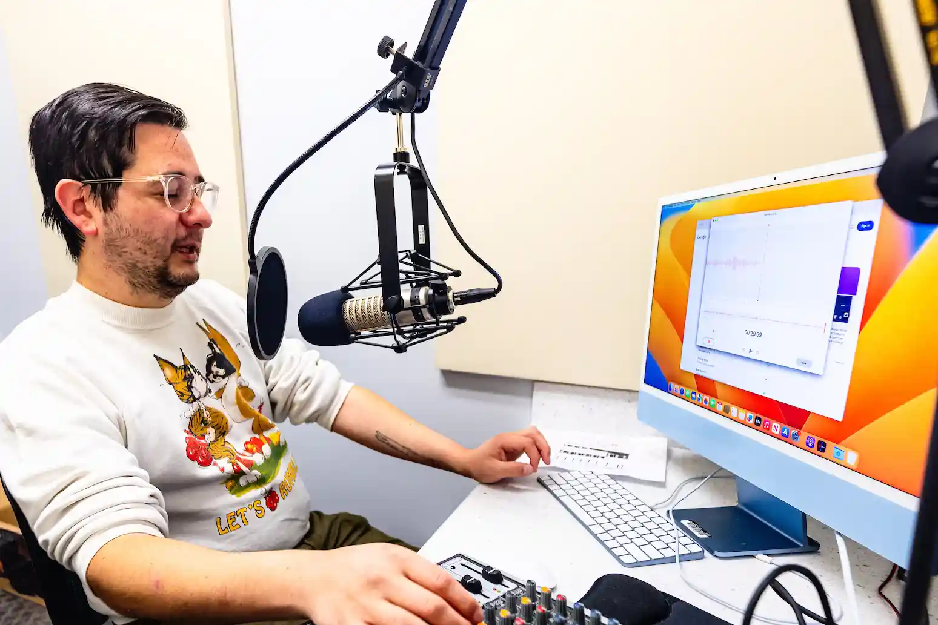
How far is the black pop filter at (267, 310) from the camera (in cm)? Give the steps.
Opposite edges: (267, 246), (267, 360)
Real span across the view ≈ 13.5 cm
Span in pixels = 360 - 246 = 114 px
Focal length ≈ 500 px
Distance = focal length · real span / span in pixels = 500 · 13.5 / 114 = 59.2 cm
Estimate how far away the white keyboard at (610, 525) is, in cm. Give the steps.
Opposite edges: (537, 478), (703, 556)
Real span across the view ≈ 27.5 cm
Span in pixels = √((703 - 537)² + (556 - 478)²) = 183 px
Distance = focal length · real span / span in pixels = 500 · 27.5 / 183 = 75.1 cm
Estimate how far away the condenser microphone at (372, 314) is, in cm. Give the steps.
Opposite edges: (318, 345), (489, 289)
Real span across the view ≈ 18.8 cm
Span in pixels = √((489 - 318)² + (345 - 289)²) = 180 px
Distance = focal length · real span / span in pixels = 500 · 18.8 / 180 = 52.2 cm
